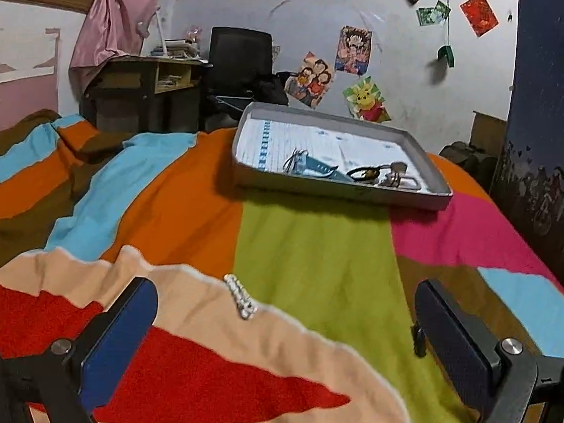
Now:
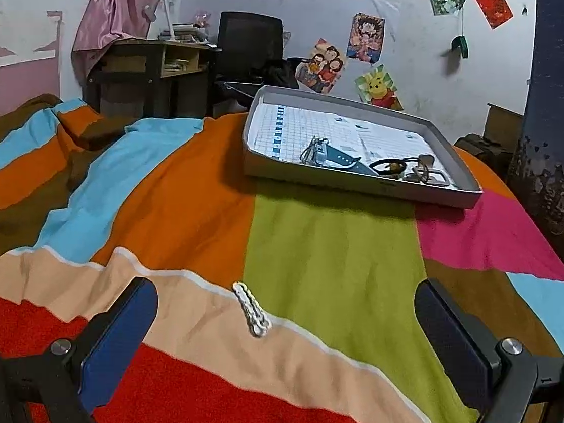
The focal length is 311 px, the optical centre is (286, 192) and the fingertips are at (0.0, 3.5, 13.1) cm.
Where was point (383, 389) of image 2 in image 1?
[355, 364]
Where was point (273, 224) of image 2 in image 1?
[259, 226]
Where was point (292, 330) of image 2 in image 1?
[275, 314]
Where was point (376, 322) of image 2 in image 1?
[351, 309]
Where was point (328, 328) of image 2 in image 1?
[307, 313]
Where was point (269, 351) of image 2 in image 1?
[255, 331]
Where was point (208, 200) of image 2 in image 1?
[201, 207]
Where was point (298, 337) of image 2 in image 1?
[280, 320]
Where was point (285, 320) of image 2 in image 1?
[270, 306]
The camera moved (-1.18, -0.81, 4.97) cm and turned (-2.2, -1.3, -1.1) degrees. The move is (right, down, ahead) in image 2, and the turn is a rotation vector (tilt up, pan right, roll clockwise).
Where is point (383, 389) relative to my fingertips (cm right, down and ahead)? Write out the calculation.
Same point in image 1: (355, 364)
Lens distortion: too large to triangulate
Depth ≈ 20.5 cm
Right of the camera ≈ 7.8 cm
Down from the camera ≈ 15.8 cm
Offset = (right, down, depth) − fingertips = (7.8, 15.8, 20.5) − (0.0, 3.5, 13.1) = (7.8, 12.3, 7.4) cm
Between the fingers? no
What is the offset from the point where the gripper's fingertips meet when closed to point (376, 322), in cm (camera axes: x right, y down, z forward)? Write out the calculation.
Same point in image 1: (351, 309)
Lens distortion: too large to triangulate
Depth ≈ 27.9 cm
Right of the camera ≈ 8.9 cm
Down from the camera ≈ 12.8 cm
Offset = (right, down, depth) − fingertips = (8.9, 12.8, 27.9) − (0.0, 3.5, 13.1) = (8.9, 9.3, 14.8) cm
Between the fingers? no
